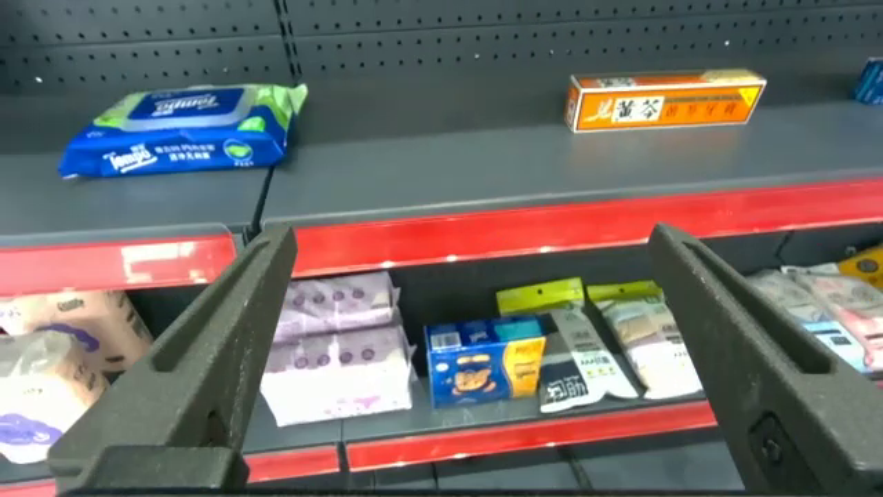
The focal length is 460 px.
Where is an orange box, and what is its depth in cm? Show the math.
Location: (667, 101)
Edges: (565, 104), (760, 96)
Apparent span = sqrt((760 - 565)^2 + (104 - 96)^2) = 195 px
Actual span: about 19.4 cm
Depth = focal length * actual span / apparent span = 460 * 19.4 / 195 = 45.8 cm
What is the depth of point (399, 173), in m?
0.417
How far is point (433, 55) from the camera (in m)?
0.591
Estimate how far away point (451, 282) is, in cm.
83.5
